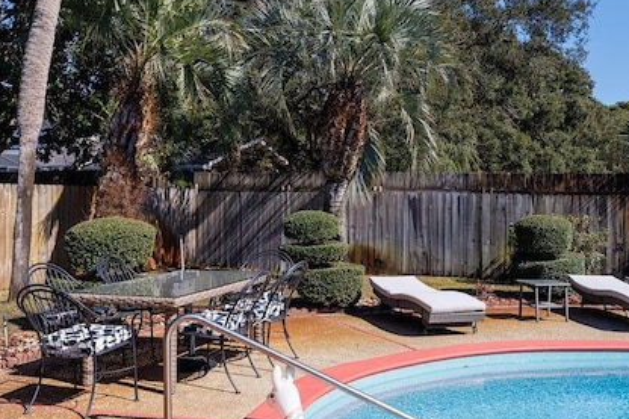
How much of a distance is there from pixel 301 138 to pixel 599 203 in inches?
259

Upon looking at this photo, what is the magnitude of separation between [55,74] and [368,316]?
926cm

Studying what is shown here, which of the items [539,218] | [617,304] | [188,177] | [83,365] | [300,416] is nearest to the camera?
[300,416]

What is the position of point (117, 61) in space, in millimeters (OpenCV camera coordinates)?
(-3375, -2535, 11846)

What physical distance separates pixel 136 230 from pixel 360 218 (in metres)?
4.97

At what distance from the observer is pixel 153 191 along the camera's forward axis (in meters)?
14.8

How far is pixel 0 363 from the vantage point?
260 inches

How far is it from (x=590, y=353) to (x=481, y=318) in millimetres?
1237

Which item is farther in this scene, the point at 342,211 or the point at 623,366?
the point at 342,211

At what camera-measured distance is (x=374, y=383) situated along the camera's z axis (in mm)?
6303

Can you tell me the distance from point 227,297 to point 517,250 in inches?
207

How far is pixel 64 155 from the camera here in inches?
712

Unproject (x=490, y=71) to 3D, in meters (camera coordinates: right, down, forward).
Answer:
(5.68, -4.44, 22.37)

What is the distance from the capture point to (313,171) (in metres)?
14.2

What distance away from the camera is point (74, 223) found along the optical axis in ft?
43.7

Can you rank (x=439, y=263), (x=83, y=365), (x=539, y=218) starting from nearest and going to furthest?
1. (x=83, y=365)
2. (x=539, y=218)
3. (x=439, y=263)

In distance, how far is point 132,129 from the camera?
11623mm

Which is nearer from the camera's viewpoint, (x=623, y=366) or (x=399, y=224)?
(x=623, y=366)

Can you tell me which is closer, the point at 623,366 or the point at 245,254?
the point at 623,366

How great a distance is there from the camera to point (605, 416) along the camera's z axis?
5865mm

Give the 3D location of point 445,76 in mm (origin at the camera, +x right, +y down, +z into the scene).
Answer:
(2118, -2156, 11234)

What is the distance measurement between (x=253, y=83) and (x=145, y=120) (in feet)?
7.17

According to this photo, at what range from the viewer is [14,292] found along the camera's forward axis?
9.53 metres
